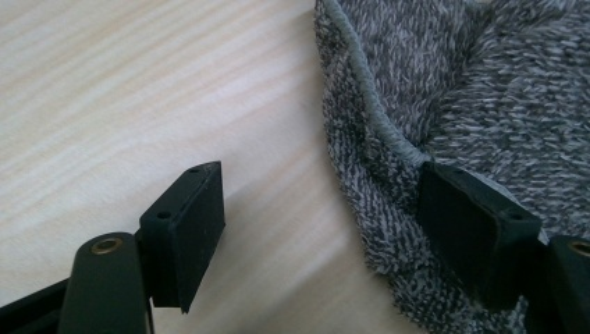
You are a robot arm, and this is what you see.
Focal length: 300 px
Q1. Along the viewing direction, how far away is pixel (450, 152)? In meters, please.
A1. 0.102 m

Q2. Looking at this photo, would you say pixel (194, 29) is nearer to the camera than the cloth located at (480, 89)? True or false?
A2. false

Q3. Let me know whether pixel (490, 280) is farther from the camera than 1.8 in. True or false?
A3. true

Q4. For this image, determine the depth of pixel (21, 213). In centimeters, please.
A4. 10.5 cm

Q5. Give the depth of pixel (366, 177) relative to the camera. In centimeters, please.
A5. 9.8 cm

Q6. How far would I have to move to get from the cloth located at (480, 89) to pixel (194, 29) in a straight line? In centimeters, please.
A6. 11.9 cm

